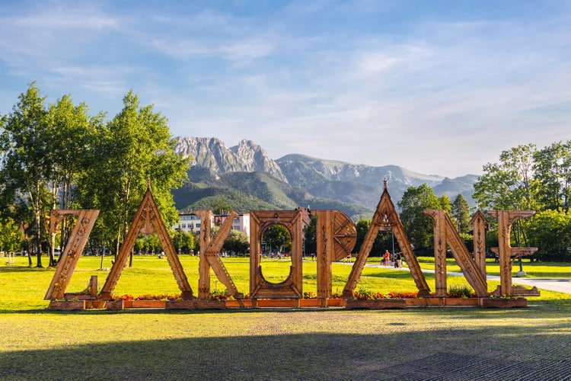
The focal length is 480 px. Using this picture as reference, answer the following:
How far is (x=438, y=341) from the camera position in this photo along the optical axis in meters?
11.3

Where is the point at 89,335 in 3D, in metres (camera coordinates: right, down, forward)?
(-5.02, 3.71, 12.40)

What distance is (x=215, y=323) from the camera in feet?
47.6

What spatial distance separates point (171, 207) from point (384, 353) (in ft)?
142

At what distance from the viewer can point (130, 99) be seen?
52000 mm

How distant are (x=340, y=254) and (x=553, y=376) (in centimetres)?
1025

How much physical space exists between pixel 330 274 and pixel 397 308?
273 cm

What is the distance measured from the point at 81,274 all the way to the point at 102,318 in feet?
88.2

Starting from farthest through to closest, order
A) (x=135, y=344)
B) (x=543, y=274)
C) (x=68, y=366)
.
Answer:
(x=543, y=274), (x=135, y=344), (x=68, y=366)

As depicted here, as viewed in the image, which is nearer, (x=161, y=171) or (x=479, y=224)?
(x=479, y=224)

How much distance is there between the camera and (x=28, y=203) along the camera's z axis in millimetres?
52750

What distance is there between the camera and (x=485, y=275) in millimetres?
18547

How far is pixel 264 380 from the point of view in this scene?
8.11m

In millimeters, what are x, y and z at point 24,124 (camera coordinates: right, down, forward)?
(-26370, -6660, 48969)

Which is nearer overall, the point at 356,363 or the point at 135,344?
the point at 356,363

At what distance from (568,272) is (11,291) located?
147 ft

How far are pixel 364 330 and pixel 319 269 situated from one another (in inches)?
210

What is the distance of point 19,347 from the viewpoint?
10852 millimetres

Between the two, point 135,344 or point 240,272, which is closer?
point 135,344

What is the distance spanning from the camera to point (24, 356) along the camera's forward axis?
10008 mm

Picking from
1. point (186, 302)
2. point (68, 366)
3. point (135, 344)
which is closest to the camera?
point (68, 366)

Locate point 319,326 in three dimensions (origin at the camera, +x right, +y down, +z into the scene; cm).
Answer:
(96, 387, 1377)

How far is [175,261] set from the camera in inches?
720
